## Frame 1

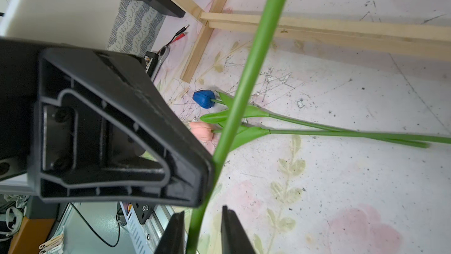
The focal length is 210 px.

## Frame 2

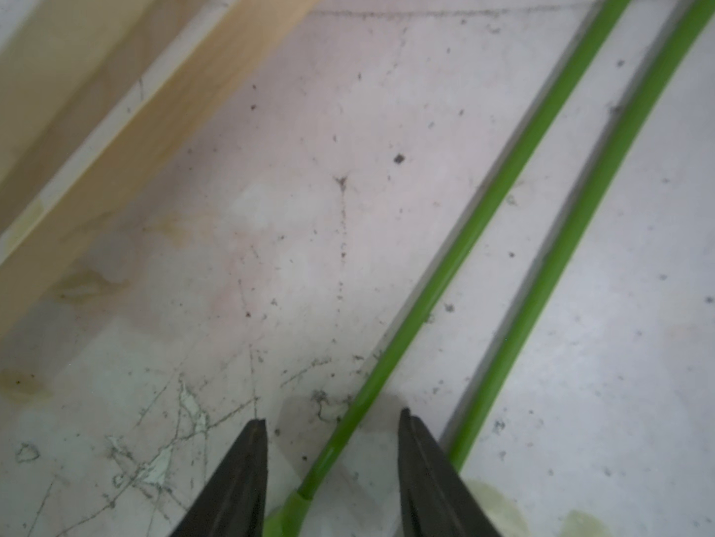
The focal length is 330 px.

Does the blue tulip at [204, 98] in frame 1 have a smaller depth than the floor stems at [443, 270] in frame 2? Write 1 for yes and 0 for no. 0
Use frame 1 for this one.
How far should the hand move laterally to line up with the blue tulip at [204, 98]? 0.4 cm right
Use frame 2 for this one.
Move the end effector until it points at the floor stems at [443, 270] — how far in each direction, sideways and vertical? 3.0 cm right; 4.2 cm up
